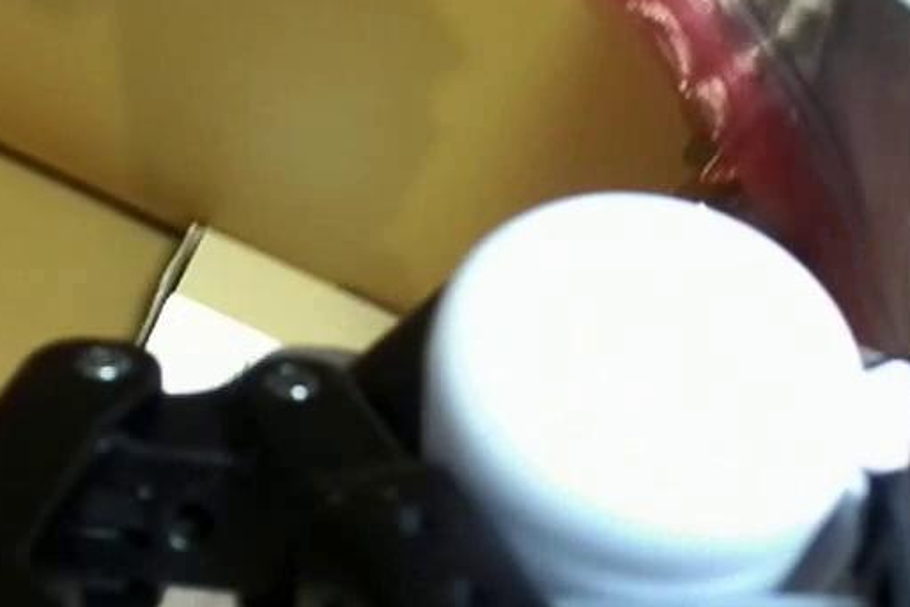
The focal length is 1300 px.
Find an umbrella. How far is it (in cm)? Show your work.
Pixel: (650, 393)
Edge pixels: (488, 238), (803, 557)
Apparent size = sqrt((803 - 488)^2 + (557 - 238)^2) = 448 px
Physical size: about 3.8 cm
Depth = focal length * physical size / apparent size = 1300 * 3.8 / 448 = 11.0 cm
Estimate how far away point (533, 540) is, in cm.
10.1
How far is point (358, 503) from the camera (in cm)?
10.0
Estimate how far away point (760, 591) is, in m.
0.101
